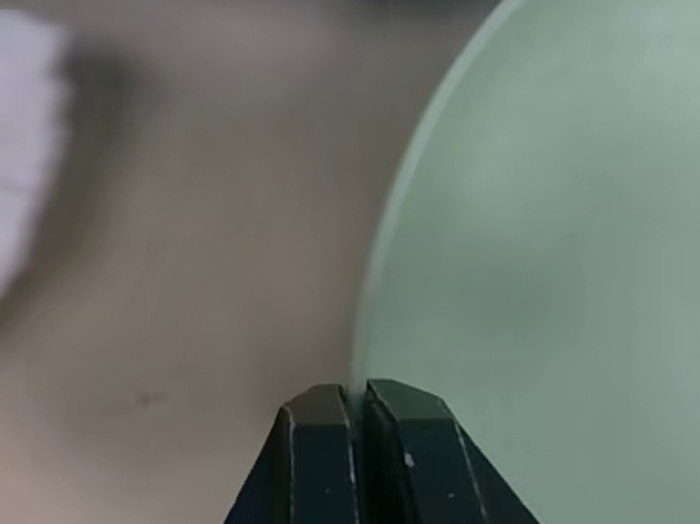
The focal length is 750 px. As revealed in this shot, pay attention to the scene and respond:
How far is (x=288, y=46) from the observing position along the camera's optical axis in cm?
13.8

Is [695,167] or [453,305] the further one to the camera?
[695,167]

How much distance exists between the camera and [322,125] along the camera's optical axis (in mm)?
137

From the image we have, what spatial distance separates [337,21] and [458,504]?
9.8 centimetres

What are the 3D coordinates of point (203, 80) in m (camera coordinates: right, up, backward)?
(-0.026, 0.032, -0.133)

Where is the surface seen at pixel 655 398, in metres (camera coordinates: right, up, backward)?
(0.054, -0.025, -0.138)

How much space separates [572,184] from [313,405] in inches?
2.68

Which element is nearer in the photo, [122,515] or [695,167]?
[122,515]

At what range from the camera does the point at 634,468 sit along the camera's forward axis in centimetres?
13.3

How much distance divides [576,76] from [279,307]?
0.204 feet

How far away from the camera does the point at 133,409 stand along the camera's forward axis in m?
0.120

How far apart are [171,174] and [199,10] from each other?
0.030m

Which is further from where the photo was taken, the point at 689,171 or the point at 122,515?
the point at 689,171

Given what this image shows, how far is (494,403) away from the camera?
0.119 metres

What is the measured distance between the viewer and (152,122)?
0.129 metres

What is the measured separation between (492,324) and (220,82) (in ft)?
0.207

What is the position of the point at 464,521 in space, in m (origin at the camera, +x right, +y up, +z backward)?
(0.011, -0.025, -0.070)

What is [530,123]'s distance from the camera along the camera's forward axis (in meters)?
0.128

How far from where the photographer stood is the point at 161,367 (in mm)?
123

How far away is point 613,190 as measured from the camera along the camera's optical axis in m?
0.138

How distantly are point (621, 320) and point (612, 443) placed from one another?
0.022m
